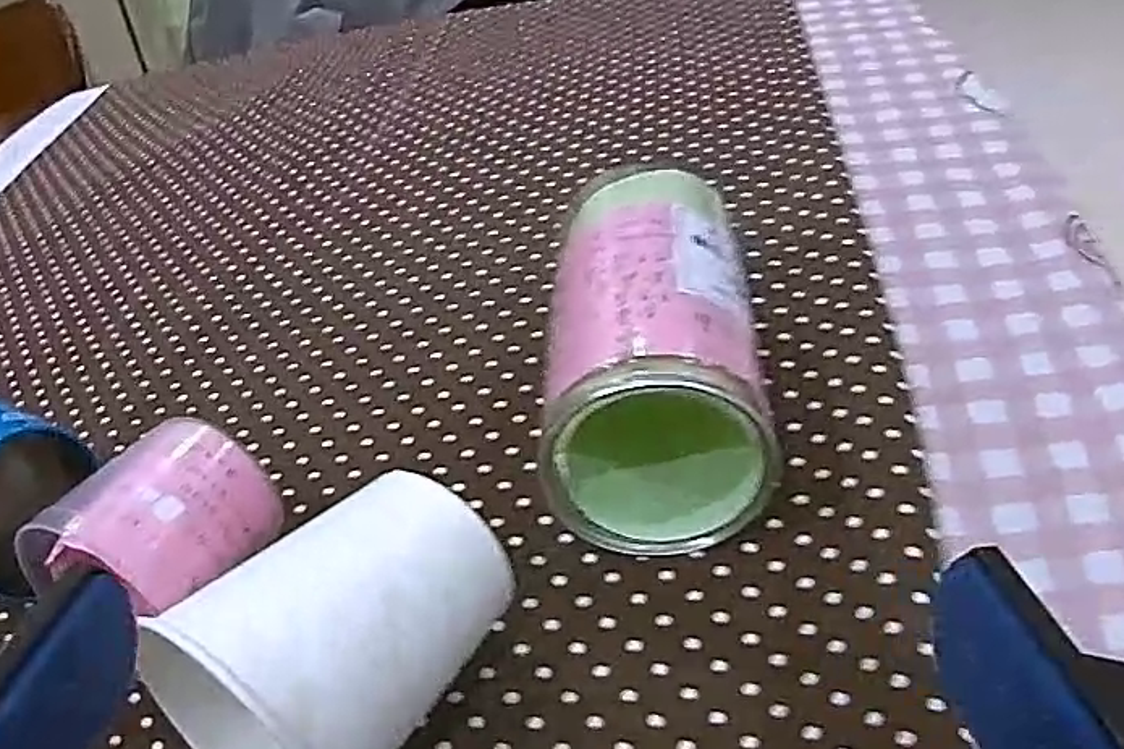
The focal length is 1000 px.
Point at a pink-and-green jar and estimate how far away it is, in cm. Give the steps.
Location: (660, 371)
Edges: (544, 383), (756, 342)
Apparent span = sqrt((756 - 544)^2 + (383 - 342)^2) = 216 px
True span: about 6.3 cm
Depth = focal length * true span / apparent span = 1000 * 6.3 / 216 = 29.2 cm
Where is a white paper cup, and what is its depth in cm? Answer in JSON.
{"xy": [321, 654], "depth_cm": 21.7}
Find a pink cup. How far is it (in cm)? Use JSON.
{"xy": [167, 524], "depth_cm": 27.4}
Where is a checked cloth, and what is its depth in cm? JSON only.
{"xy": [1016, 322], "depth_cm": 34.7}
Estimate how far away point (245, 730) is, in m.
0.250
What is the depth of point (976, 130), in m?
0.478
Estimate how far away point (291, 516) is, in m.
0.340
